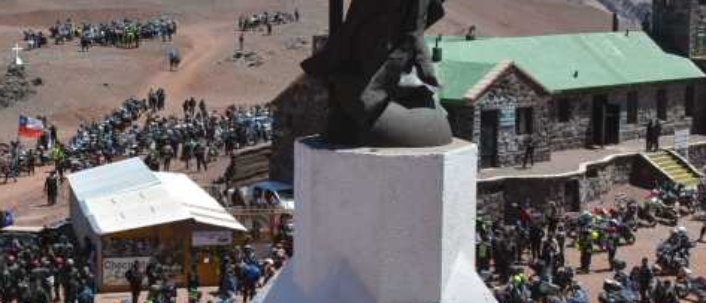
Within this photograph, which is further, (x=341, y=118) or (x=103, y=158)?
(x=103, y=158)

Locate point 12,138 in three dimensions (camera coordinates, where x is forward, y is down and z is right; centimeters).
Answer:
(5471, -45, -1098)

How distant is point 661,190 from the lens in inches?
1668

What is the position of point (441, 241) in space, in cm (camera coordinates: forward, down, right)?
(1621, 84, 83)

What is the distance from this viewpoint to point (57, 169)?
45.3m

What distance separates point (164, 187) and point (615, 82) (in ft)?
51.8

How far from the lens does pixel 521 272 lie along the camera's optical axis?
3167 centimetres

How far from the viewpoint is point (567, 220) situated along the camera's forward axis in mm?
39581

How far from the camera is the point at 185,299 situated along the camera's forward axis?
107 feet

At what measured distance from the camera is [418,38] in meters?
17.0

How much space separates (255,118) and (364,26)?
105 ft

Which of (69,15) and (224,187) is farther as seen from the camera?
(69,15)

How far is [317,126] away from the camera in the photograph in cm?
4182

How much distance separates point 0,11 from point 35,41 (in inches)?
418

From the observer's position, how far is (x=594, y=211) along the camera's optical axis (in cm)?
4034

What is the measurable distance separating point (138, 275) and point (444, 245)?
1646 cm

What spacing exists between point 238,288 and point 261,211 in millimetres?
3383

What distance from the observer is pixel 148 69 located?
64.7 metres

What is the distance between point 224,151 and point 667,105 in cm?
1247

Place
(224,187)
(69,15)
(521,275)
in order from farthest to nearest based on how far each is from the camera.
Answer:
(69,15)
(224,187)
(521,275)

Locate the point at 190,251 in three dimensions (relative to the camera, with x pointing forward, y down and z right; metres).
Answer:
(33.30, 1.95, -3.17)

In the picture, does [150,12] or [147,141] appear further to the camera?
[150,12]

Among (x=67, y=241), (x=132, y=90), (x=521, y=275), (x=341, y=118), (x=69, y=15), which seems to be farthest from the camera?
(x=69, y=15)
